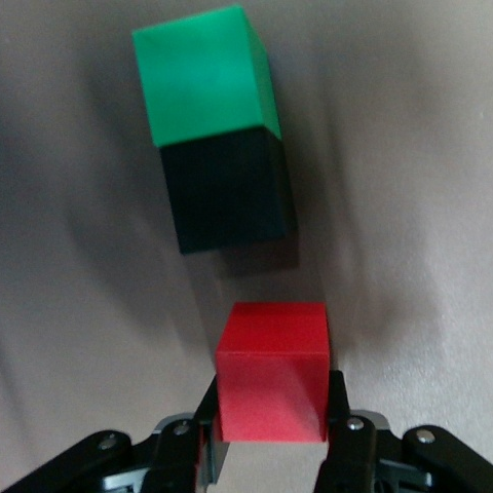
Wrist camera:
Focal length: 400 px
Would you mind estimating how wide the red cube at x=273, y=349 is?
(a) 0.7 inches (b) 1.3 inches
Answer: b
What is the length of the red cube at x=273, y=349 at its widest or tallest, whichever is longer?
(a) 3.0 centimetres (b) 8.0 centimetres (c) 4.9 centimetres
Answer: c
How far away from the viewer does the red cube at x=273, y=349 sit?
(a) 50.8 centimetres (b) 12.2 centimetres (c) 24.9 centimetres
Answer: b
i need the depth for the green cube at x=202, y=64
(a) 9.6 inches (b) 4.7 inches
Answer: b
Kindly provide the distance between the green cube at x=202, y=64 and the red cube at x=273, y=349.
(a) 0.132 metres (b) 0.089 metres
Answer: b
